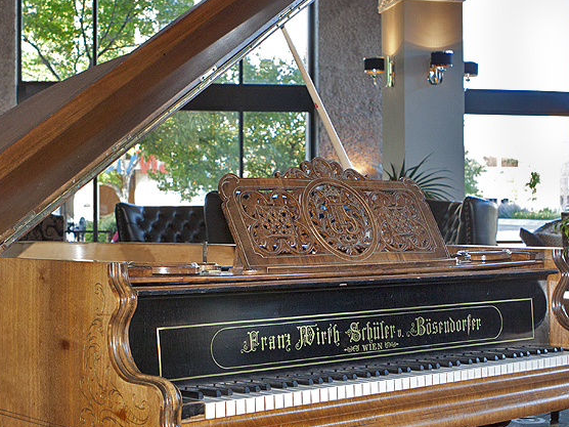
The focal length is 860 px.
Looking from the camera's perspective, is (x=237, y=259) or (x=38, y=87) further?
(x=38, y=87)

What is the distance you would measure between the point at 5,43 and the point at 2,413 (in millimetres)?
9398

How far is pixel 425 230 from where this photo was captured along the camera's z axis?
92.1 inches

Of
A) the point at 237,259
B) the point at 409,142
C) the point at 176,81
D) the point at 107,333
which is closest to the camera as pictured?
the point at 107,333

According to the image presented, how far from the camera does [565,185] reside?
40.2ft

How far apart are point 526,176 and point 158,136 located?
16.8ft

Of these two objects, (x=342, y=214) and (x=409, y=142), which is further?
(x=409, y=142)

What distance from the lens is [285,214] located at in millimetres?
2086

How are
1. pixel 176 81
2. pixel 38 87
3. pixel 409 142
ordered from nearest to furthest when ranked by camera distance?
pixel 176 81
pixel 409 142
pixel 38 87

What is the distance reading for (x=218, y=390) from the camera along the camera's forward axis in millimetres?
1804

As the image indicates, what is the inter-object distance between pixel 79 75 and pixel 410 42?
5270 mm

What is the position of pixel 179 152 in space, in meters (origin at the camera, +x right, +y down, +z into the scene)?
(-1.37, -0.80, 11.21)

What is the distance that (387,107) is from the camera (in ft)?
28.2

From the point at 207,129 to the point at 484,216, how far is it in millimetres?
5710

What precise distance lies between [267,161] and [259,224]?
30.8 feet

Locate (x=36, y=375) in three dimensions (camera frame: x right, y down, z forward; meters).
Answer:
(-0.52, 0.34, 1.81)

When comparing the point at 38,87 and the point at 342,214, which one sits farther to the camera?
the point at 38,87

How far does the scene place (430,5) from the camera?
810 centimetres

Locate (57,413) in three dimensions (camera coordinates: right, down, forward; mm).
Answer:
(-468, 412, 1774)

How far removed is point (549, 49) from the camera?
40.5 ft

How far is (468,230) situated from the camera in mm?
5740

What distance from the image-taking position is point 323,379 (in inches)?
77.7

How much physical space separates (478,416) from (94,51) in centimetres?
968
